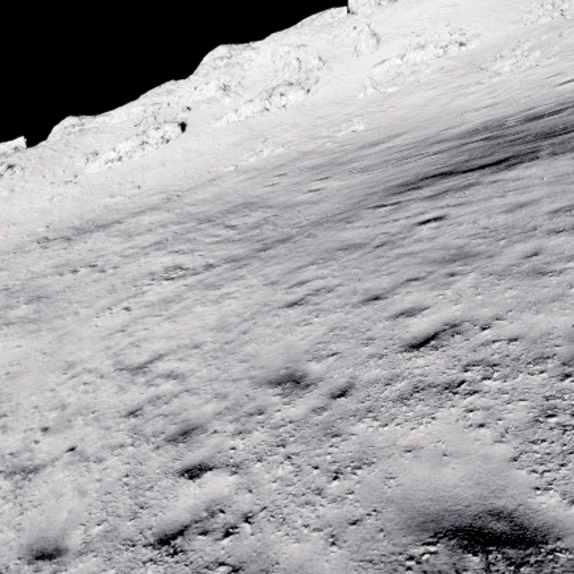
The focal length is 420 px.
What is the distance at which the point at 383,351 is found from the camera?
252 inches

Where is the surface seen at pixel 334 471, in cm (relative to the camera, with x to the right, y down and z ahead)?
(54, 211, 464)

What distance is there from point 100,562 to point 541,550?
4867 millimetres

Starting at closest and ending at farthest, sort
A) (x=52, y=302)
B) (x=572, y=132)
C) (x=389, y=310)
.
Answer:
(x=389, y=310)
(x=572, y=132)
(x=52, y=302)

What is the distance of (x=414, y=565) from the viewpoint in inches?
130

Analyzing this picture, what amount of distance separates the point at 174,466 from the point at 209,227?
18009 millimetres

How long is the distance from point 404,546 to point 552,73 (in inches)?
1441

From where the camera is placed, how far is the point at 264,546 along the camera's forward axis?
163 inches

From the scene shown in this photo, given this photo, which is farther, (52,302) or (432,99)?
(432,99)

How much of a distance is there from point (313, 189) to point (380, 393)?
744 inches

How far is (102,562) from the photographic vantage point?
497cm

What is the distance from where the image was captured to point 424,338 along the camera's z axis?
6220mm

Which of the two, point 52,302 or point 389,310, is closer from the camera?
point 389,310

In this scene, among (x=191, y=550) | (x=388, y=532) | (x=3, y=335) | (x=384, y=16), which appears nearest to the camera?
(x=388, y=532)

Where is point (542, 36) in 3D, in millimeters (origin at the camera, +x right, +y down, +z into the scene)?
(21999, -21350, 38070)

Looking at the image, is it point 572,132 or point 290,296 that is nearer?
point 290,296

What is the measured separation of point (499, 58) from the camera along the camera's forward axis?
122 feet

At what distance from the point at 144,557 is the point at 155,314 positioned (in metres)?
9.76

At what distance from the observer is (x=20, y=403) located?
12.1 meters

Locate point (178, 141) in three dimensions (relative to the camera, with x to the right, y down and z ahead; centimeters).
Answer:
(-1273, -1685, 5122)

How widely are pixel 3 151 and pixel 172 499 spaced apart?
7593 cm

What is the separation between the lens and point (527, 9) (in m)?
43.5

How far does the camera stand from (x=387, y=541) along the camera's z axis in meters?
3.60
